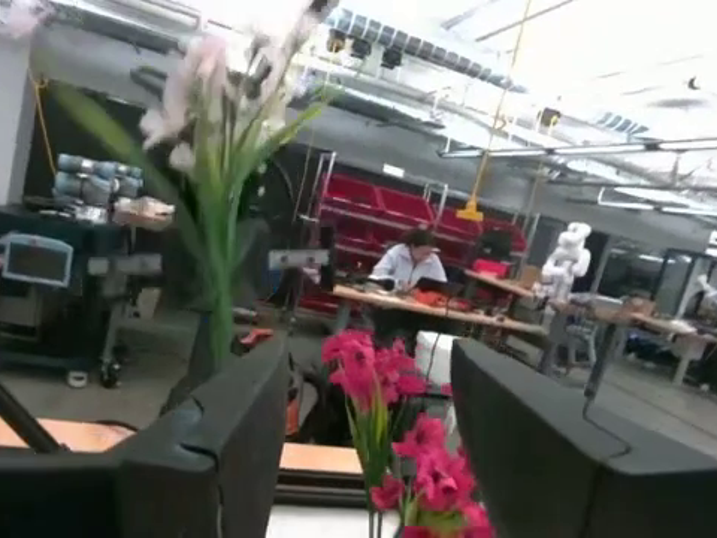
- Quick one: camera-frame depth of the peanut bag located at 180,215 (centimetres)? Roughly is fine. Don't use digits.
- Not found
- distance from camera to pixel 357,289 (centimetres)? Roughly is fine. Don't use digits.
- Three hundred thirty-six centimetres
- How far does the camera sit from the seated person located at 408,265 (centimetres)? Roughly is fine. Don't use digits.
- Three hundred sixty-six centimetres
